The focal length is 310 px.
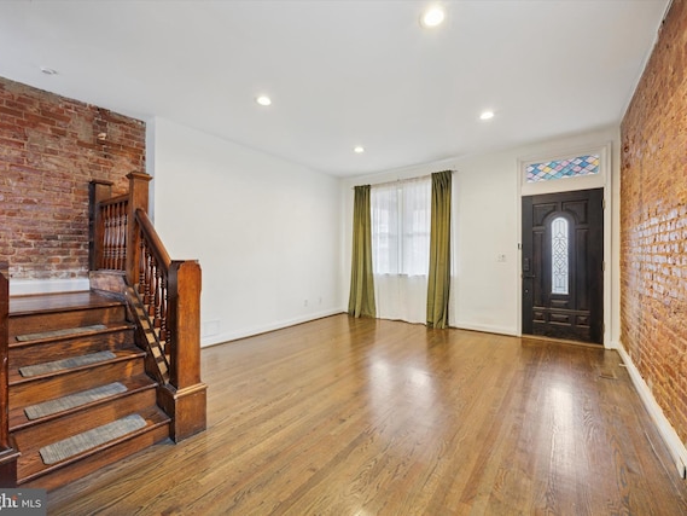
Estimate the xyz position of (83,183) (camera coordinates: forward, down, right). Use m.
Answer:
(3.43, -0.81, -2.80)

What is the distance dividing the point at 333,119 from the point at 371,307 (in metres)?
3.55

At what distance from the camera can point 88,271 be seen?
3409 mm

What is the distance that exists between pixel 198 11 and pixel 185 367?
2329mm

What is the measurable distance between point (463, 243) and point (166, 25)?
4.44 meters

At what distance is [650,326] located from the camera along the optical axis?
248 centimetres

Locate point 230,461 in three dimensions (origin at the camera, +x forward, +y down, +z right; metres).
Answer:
(1.84, 1.18, -0.66)

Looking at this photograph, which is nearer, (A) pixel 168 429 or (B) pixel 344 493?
(B) pixel 344 493

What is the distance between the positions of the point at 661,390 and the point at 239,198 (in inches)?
188

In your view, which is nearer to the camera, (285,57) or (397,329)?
(285,57)

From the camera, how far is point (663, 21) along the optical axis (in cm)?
207

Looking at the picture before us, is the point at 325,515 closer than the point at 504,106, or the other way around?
the point at 325,515

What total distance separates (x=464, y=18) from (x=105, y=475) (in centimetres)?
349

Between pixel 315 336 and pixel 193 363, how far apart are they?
265 centimetres

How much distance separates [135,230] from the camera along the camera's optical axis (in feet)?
8.50

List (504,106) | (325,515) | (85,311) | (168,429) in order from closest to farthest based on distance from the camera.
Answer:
(325,515), (168,429), (85,311), (504,106)

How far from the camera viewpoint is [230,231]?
4.43 m

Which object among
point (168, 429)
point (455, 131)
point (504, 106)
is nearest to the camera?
point (168, 429)

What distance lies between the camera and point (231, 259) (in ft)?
14.6

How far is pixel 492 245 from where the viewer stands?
186 inches

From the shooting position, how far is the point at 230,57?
2.55 m

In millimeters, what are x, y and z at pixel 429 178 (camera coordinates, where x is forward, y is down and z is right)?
(5325, -1361, 1474)

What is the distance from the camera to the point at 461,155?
489 centimetres
